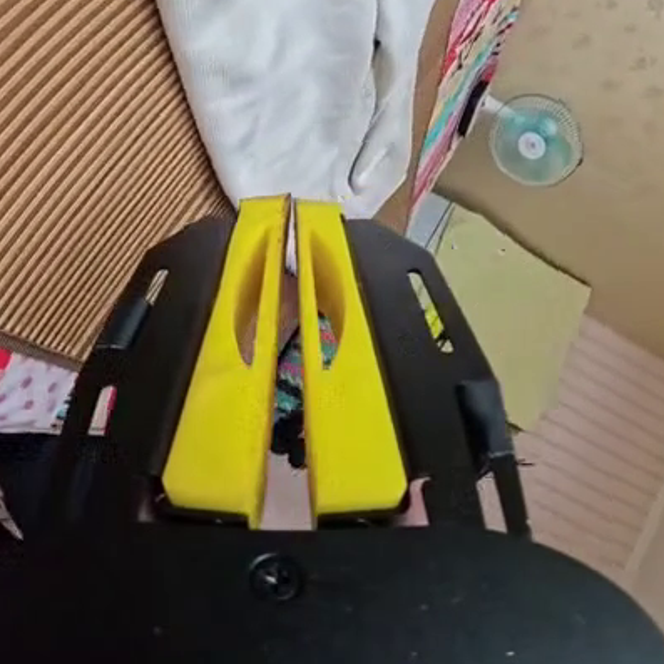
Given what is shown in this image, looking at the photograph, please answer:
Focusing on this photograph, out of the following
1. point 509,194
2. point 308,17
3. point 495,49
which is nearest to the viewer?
point 308,17

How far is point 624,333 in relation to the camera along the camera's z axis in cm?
266.2

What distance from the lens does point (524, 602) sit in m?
0.06

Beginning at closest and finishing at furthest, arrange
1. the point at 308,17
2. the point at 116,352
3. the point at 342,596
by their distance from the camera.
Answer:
the point at 342,596, the point at 116,352, the point at 308,17

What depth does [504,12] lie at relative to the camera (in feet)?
3.39

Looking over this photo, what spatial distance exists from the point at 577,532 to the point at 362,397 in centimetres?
313.8

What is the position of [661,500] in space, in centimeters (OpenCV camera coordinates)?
(213.9, 122.2, 267.0)

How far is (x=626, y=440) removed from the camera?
2631 mm

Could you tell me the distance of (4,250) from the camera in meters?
0.17

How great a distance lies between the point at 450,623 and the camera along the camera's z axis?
0.05 m

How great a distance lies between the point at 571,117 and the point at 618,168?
1.516 ft

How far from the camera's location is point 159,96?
204 millimetres

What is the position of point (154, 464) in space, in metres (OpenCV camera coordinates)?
(-0.027, 0.021, 0.070)

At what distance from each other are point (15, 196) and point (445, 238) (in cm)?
227.6

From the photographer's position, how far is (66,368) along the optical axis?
0.876 ft

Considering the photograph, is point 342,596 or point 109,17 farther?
point 109,17

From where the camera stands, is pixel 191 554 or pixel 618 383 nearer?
pixel 191 554

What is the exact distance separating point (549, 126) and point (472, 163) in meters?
0.68

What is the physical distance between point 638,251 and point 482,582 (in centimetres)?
236.4

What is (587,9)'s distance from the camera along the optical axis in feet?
3.40

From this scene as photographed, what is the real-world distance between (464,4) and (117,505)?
2.987ft

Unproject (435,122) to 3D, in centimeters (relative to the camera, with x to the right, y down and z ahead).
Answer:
(25.6, -48.3, 103.1)
